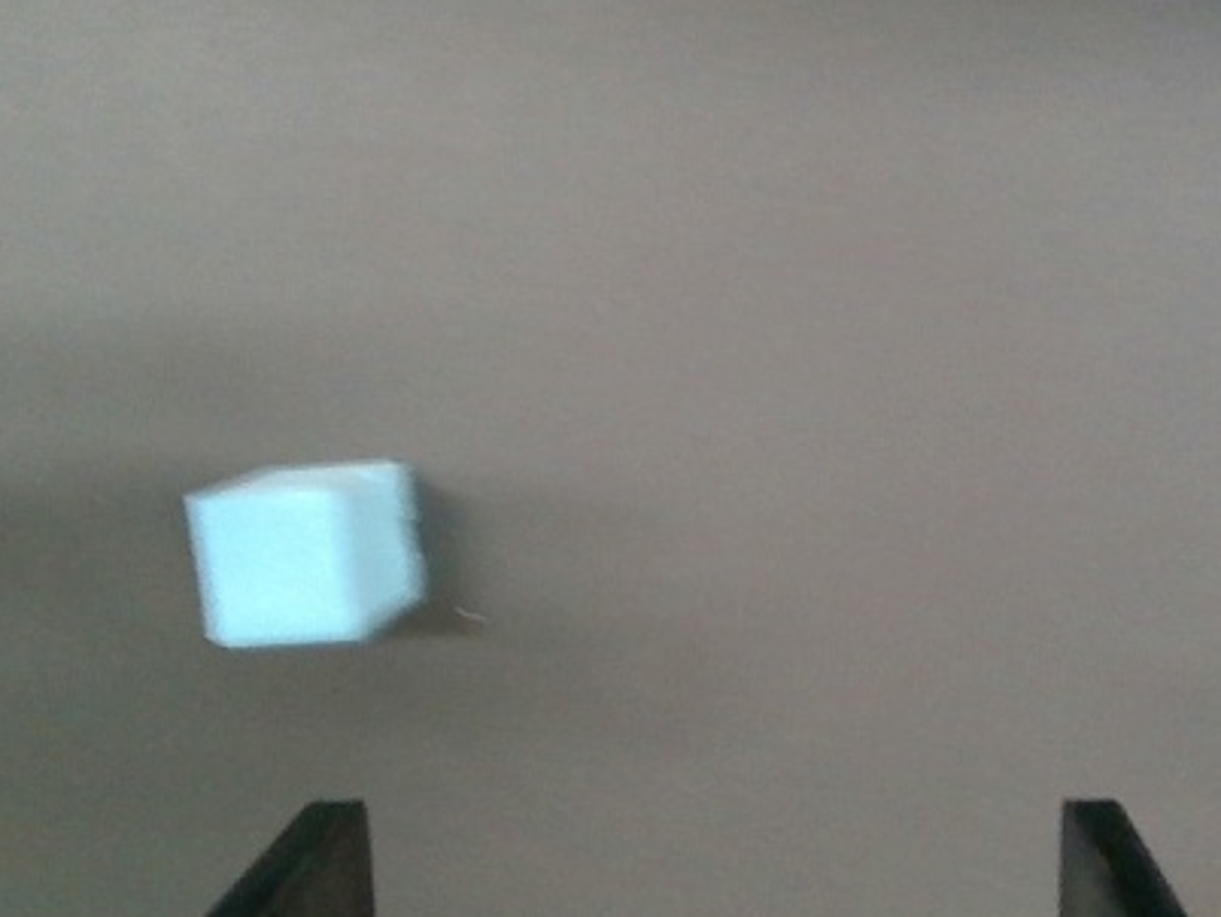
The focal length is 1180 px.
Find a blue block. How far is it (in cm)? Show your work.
Pixel: (308, 551)
Edge pixels: (196, 564), (417, 547)
Size in pixels = √((417 − 196)² + (564 − 547)²) = 222 px
Real size ≈ 8.7 cm
Distance from the camera = focal length × real size / size in pixels = 1180 × 8.7 / 222 = 46.2 cm
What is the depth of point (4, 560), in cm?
51.8
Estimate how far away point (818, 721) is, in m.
0.509
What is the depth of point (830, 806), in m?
0.515
